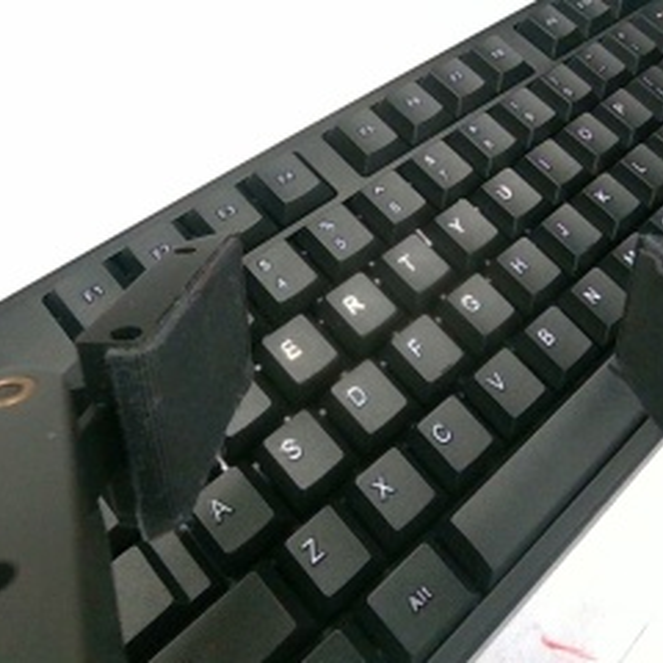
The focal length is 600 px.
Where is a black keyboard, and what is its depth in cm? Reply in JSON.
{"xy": [440, 432], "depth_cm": 13.6}
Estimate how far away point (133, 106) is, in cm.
19.1
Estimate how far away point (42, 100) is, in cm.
18.6
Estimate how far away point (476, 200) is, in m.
0.170
